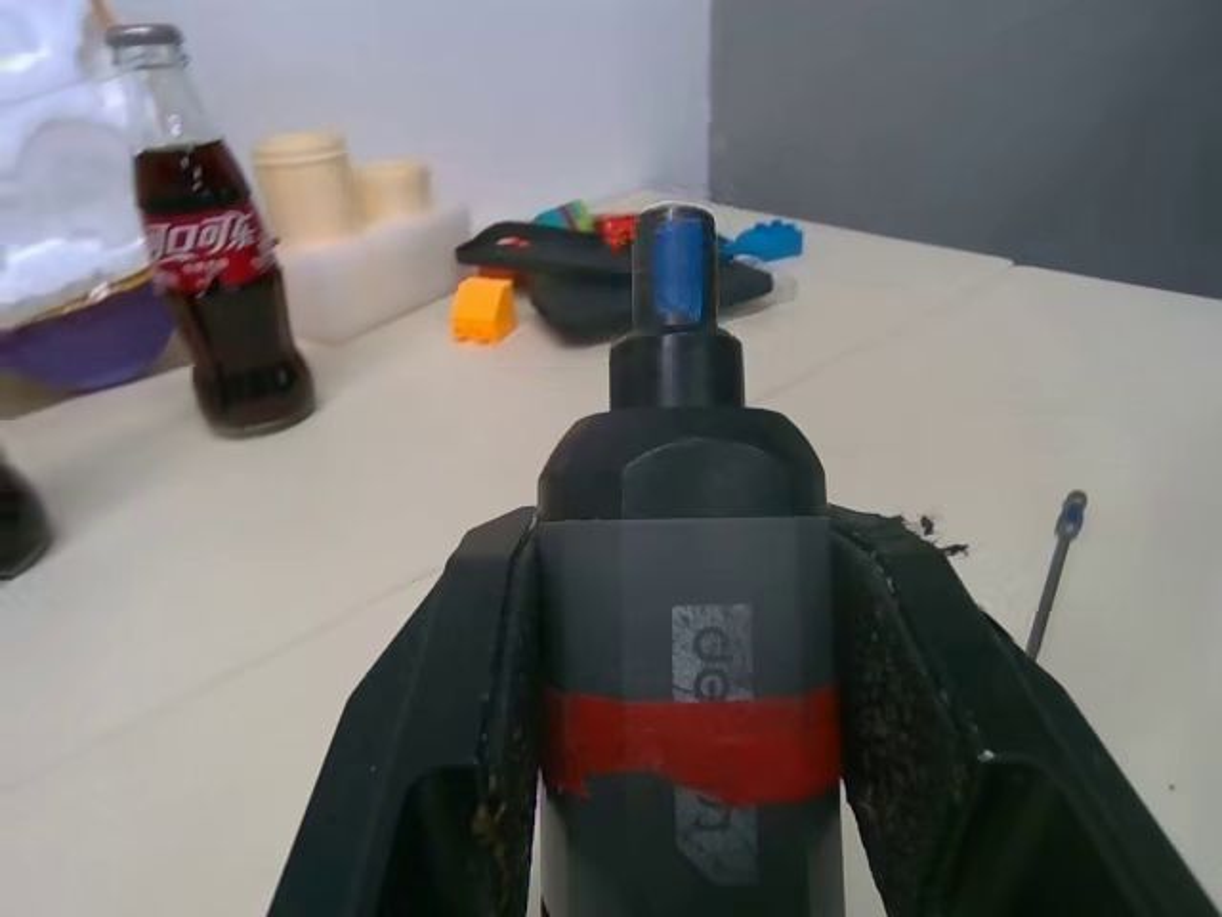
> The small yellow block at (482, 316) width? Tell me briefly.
The breadth of the small yellow block at (482, 316) is about 1.5 inches.
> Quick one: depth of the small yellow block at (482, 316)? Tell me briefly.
Measured from the camera, the small yellow block at (482, 316) is 18.9 inches away.
